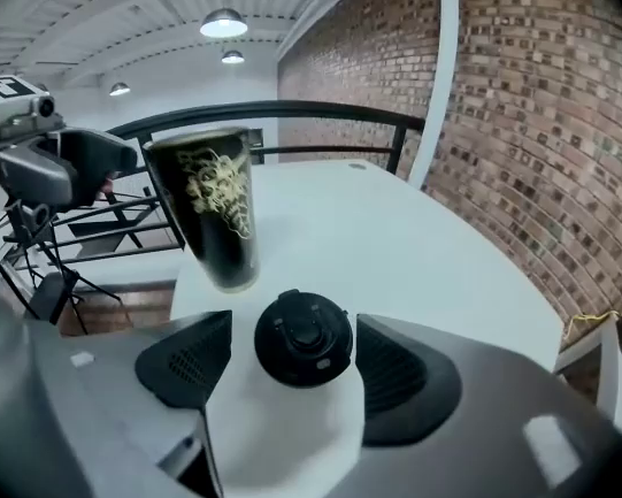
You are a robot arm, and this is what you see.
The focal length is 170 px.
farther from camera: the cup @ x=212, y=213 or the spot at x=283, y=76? spot at x=283, y=76
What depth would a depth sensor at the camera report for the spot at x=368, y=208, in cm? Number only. 35.8
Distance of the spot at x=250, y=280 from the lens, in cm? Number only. 20.0
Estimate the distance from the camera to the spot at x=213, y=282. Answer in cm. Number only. 18.7
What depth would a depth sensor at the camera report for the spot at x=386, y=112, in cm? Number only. 75.9
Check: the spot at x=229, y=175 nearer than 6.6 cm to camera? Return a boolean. False
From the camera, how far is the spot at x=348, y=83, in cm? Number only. 132.6
